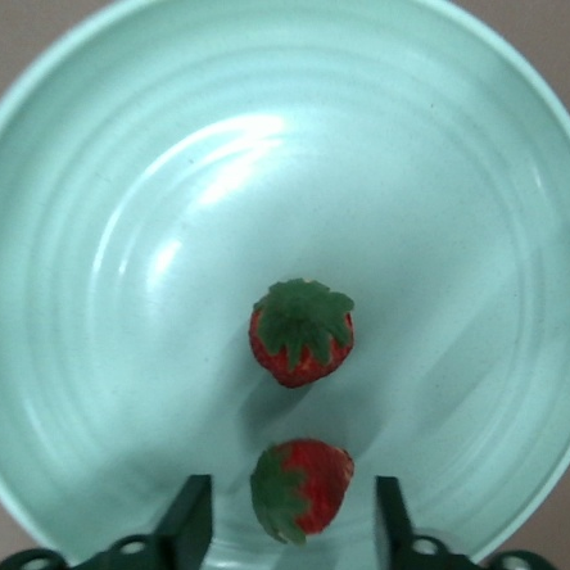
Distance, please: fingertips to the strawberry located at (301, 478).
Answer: Something like 1.8 centimeters.
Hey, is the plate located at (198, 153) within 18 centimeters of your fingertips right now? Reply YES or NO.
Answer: YES
